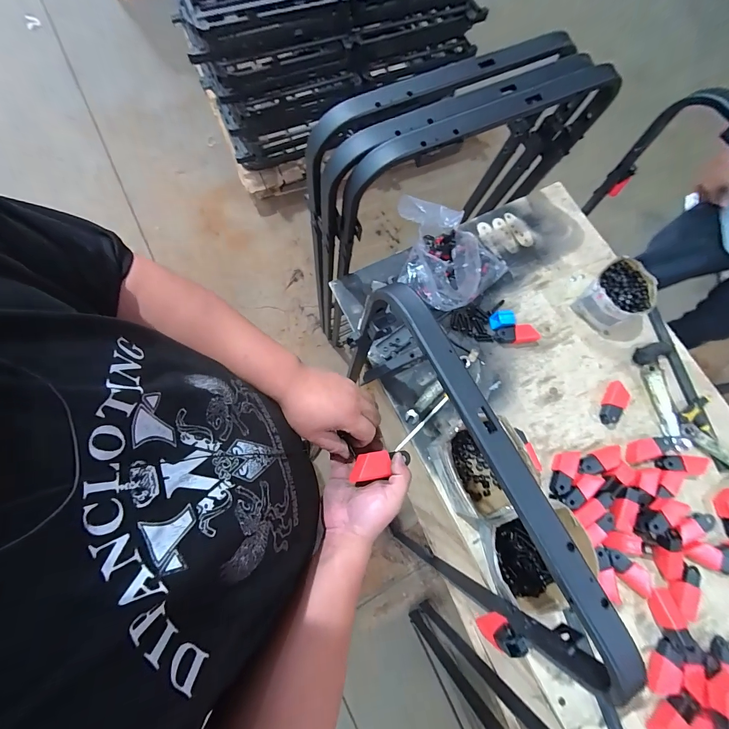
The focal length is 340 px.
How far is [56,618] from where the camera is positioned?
0.159 meters

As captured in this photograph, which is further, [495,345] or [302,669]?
[495,345]

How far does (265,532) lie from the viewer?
0.291 metres

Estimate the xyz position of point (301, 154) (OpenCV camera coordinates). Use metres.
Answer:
(-0.305, -1.010, 1.617)

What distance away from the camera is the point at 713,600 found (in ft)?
2.072

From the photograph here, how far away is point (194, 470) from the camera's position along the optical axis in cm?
26.1

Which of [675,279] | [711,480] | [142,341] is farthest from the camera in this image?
[675,279]

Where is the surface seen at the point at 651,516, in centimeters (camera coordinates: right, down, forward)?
(52.2, 27.6, 61.1)

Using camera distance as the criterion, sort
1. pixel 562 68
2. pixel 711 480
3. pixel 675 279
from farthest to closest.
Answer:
pixel 675 279
pixel 711 480
pixel 562 68

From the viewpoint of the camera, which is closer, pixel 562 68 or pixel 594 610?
pixel 594 610

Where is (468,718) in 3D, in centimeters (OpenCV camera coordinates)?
(39.7, 134.6, 127.8)

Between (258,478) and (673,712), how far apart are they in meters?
0.818

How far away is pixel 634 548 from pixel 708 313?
946 mm

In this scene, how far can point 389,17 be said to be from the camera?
1278 millimetres

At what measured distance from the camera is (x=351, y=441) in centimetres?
45.2

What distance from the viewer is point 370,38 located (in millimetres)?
1301

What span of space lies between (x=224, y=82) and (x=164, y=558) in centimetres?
158.4

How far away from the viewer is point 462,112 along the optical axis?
47.0 centimetres

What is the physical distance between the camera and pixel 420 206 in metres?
0.693

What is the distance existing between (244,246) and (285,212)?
28.1 cm

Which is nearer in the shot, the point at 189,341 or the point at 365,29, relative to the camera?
the point at 189,341

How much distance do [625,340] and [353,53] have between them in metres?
1.391

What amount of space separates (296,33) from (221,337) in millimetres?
1431
